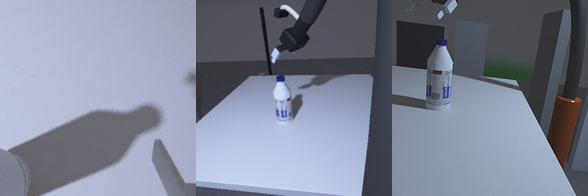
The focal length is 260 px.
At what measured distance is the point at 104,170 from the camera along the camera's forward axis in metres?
0.368

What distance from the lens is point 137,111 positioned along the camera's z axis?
1.308ft

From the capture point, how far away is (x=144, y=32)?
1.430ft

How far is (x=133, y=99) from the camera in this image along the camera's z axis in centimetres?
40.2

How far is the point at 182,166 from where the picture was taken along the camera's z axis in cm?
39.2

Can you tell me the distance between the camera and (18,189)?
21.4 centimetres
